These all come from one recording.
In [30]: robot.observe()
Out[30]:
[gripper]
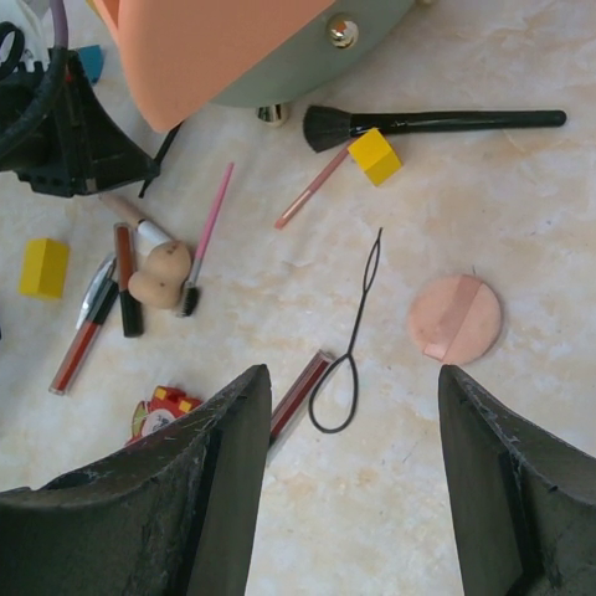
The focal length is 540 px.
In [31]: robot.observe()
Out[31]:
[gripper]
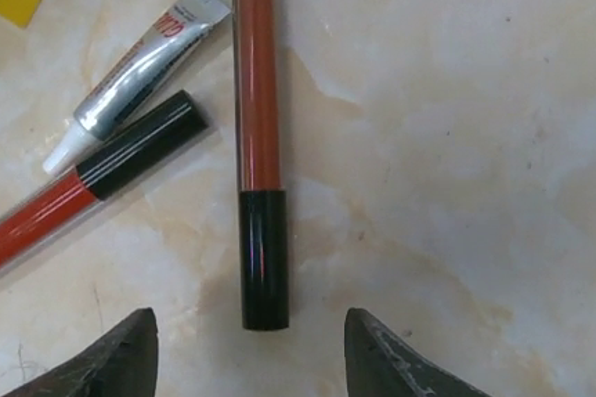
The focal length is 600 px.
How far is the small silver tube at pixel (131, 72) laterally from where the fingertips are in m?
left: 0.034

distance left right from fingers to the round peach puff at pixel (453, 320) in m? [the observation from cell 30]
right: 0.057

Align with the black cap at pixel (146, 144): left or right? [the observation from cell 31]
left

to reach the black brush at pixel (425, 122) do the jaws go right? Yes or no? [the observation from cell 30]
yes

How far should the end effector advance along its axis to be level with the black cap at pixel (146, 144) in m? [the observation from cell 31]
0.049

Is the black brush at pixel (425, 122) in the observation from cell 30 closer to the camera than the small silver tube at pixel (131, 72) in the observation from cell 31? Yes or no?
no

